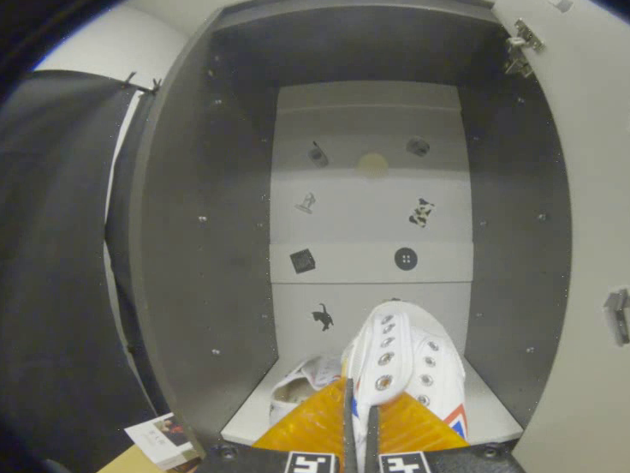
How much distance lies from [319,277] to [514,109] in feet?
1.345

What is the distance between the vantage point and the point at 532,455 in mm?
122

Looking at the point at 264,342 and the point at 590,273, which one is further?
the point at 264,342

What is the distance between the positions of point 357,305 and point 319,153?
1.025 feet

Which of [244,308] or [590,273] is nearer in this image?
[590,273]

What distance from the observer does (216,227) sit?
0.322 m

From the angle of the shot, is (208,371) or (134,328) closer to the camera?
(208,371)

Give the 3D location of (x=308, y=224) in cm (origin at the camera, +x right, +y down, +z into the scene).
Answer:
(-1.1, -2.3, 47.9)

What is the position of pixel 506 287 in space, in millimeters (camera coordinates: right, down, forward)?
(239, 67, 288)

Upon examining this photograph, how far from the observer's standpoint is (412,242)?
44.2 cm

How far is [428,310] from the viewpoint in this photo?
0.427 metres

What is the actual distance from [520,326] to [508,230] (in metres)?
0.136

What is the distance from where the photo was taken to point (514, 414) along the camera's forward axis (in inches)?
7.70

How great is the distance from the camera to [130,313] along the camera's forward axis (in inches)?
30.47

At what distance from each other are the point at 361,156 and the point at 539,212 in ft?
1.056

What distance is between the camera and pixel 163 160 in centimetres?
23.0

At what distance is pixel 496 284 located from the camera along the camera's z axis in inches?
12.67

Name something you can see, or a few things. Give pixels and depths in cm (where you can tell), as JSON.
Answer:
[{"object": "small booklet", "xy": [163, 440], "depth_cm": 37.6}, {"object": "white lace-up shoe", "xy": [412, 354]}, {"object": "shoe cabinet", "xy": [202, 239], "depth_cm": 29.3}, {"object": "hinge", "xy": [523, 42]}]
